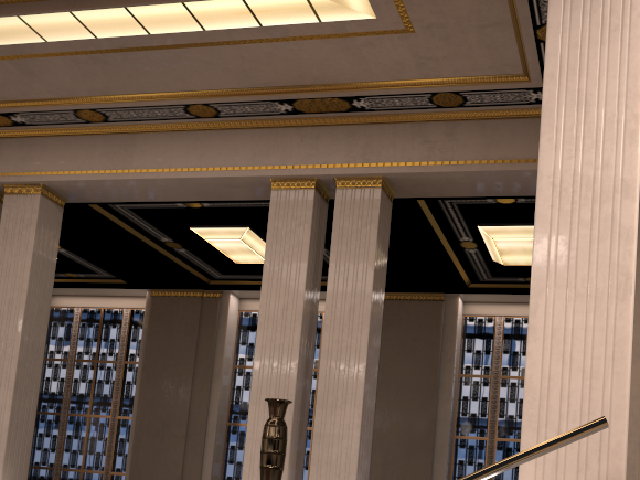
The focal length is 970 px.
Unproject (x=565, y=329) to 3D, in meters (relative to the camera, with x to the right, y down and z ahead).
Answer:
(1.71, 0.62, 6.72)

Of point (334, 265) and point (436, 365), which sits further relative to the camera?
point (436, 365)

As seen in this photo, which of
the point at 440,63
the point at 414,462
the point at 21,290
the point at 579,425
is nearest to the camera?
the point at 579,425

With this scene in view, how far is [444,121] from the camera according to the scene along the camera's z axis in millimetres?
14418

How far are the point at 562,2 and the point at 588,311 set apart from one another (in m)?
2.35

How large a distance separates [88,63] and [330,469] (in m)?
6.64

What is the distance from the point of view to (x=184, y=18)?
12791 mm

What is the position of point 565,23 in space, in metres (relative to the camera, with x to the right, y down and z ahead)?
(1.80, -1.56, 7.43)

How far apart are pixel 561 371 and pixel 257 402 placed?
8.06 meters

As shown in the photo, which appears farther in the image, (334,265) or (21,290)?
(21,290)

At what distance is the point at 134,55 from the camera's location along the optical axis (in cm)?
1390

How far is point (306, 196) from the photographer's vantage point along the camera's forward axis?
14.9m

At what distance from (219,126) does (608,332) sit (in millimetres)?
9866

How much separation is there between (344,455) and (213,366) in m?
8.92

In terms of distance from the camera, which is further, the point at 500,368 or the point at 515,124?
the point at 500,368

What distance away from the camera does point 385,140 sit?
14.6 meters

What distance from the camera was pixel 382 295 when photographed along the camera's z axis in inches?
577

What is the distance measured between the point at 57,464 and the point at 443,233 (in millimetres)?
11597

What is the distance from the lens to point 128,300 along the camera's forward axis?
23.8m

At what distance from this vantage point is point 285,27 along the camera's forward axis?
1275 cm

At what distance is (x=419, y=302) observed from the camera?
20.9m

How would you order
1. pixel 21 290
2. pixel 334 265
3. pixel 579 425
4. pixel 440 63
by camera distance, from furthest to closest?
pixel 21 290 > pixel 334 265 > pixel 440 63 > pixel 579 425

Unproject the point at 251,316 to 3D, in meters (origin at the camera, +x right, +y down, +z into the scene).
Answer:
(-1.61, 1.77, 22.70)
